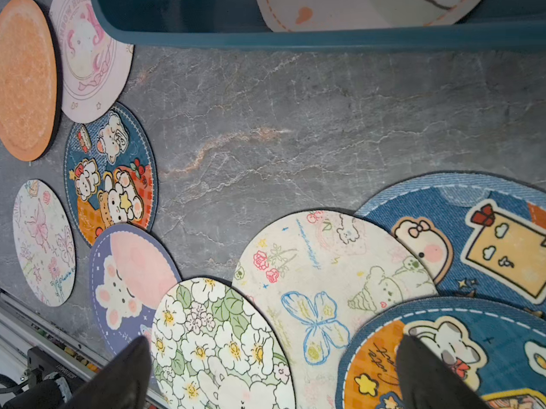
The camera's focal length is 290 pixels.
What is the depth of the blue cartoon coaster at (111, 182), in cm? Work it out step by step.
True span ≈ 12.0 cm
Opposite edges: (95, 121), (121, 223)
Span in the image = √((121 - 95)² + (223 - 121)²) = 105 px
Depth = focal length × true span / span in the image = 290 × 12.0 / 105 = 33.1 cm
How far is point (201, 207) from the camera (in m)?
0.28
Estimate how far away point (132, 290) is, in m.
0.34
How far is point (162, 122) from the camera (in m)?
0.30
